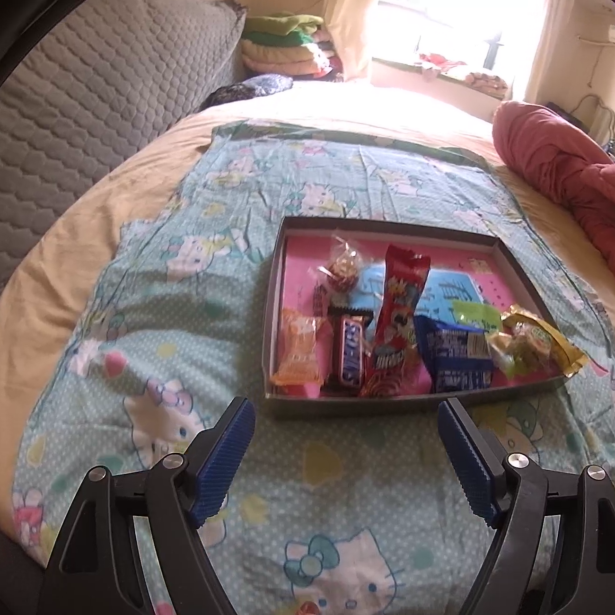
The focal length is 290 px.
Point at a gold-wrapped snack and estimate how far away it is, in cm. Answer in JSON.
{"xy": [559, 345], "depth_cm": 23.8}
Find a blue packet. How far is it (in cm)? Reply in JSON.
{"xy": [453, 355], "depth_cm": 22.4}
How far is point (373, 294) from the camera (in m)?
0.30
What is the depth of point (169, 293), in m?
0.25
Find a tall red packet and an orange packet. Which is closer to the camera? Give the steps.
Tall red packet: at (398, 312), depth ≈ 19.1 cm
Orange packet: at (299, 351), depth ≈ 21.6 cm
Comparison: 19.1 < 21.6
Closer: tall red packet
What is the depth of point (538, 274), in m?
0.39
